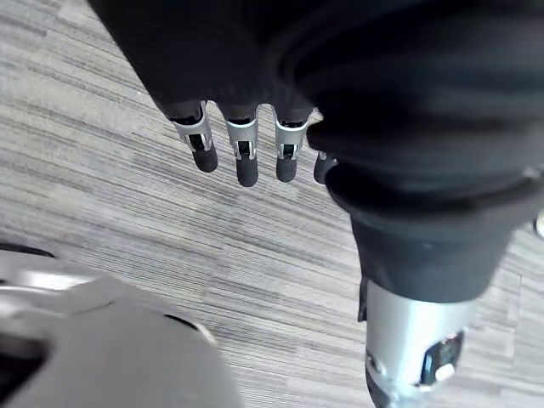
[request] How far away from the viewer does the spot at <267, 369> sit? Answer in a sentence.
[reply] It's roughly 53.9 cm from the lens.
[request] How far away from the viewer does the spot at <272, 346> sit? Answer in a sentence.
[reply] It's roughly 54.5 cm from the lens.
[request] How far away from the viewer does the spot at <153, 157> sit? Answer in a sentence.
[reply] It's roughly 49.8 cm from the lens.
[request] How far away from the viewer does the spot at <457, 240> sit? Answer in a sentence.
[reply] It's roughly 6.3 cm from the lens.
[request] How far away from the viewer does the spot at <66, 172> sit? Answer in a sentence.
[reply] It's roughly 45.4 cm from the lens.
[request] How far away from the viewer does the spot at <215, 243> sit? Answer in a sentence.
[reply] It's roughly 52.3 cm from the lens.
